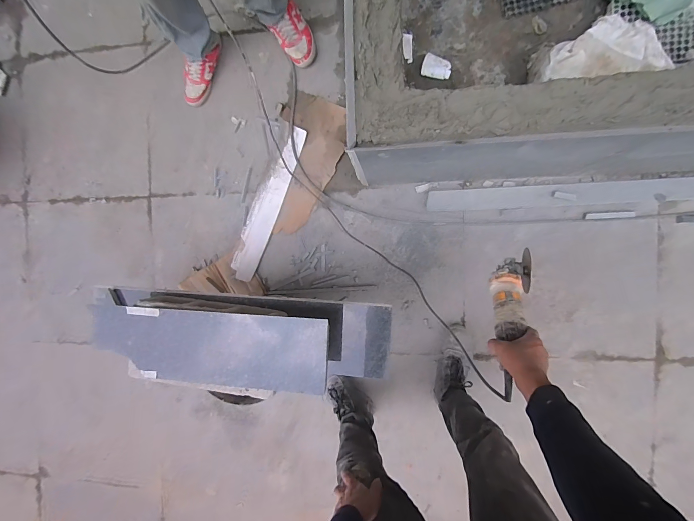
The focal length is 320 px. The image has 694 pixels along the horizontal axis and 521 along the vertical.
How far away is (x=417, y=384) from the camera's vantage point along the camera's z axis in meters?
1.210

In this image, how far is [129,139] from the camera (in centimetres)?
138.4

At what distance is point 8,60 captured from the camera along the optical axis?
1.480 metres

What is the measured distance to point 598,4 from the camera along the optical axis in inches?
48.24

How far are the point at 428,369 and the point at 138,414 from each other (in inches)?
48.59

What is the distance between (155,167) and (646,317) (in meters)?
1.945

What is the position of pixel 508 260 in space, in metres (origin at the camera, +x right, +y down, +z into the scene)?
(0.394, 0.001, 0.789)

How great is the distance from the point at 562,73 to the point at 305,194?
0.982 meters

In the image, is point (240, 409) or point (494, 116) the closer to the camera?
point (494, 116)

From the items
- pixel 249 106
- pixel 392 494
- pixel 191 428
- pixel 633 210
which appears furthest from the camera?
pixel 191 428

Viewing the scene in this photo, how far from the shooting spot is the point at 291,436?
132.2cm

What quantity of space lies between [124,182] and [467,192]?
1403 millimetres

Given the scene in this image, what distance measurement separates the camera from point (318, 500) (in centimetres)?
128.2

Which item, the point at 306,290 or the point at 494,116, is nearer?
the point at 494,116

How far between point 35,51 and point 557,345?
2551 millimetres

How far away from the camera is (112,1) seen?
138.6cm

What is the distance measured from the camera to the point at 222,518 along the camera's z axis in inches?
55.36

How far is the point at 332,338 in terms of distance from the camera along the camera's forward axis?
84.6cm

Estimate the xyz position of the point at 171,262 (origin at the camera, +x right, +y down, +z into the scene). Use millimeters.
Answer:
(-740, 10, 1362)

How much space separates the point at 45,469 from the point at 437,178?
2167 millimetres

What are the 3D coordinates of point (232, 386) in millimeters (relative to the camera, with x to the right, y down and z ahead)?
(-288, 318, 813)

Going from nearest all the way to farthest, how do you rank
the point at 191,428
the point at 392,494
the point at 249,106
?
1. the point at 392,494
2. the point at 249,106
3. the point at 191,428

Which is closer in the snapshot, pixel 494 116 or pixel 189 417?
pixel 494 116
